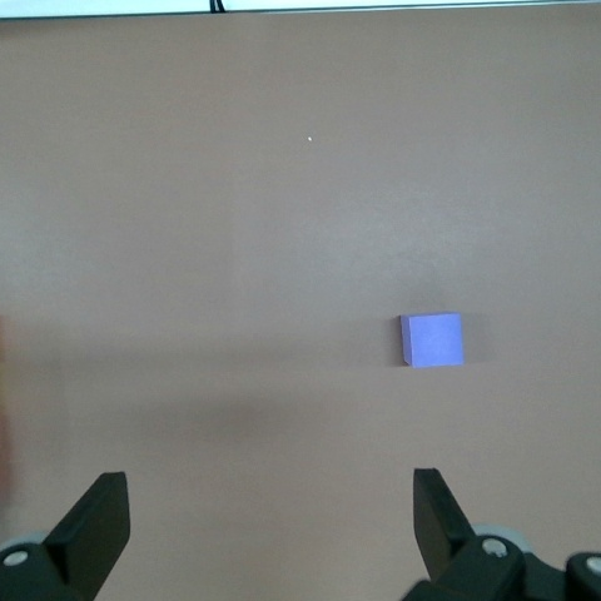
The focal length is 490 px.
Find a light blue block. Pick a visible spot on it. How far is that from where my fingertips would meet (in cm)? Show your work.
Where the fingertips would meet: at (271, 478), depth ≈ 16.4 cm
Light blue block: at (432, 334), depth ≈ 56.7 cm
Ahead = object depth − fingertip depth = 56.7 − 16.4 = 40.3 cm
Right of the fingertips ≈ 16.1 cm
Down from the fingertips ≈ -2.2 cm
Total distance = √(ahead² + right² + down²) = √(40.3² + 16.1² + (-2.2)²) = 43.5 cm
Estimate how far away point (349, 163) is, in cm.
61.8
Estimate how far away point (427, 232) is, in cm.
61.9
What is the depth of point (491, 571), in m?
0.10
